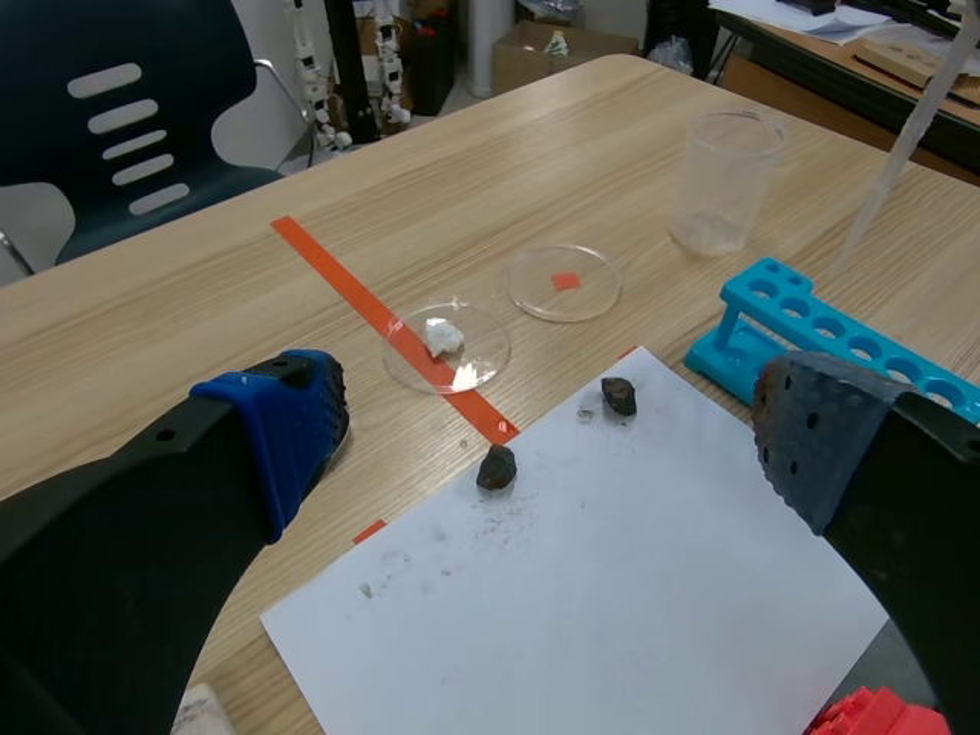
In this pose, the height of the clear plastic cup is 0.10 metres.
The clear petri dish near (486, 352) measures 0.09 metres across.
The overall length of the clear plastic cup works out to 0.12 metres.
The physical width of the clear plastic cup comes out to 0.06 metres.
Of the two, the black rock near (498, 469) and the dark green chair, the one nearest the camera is the black rock.
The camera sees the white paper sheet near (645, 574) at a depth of 0.32 metres.
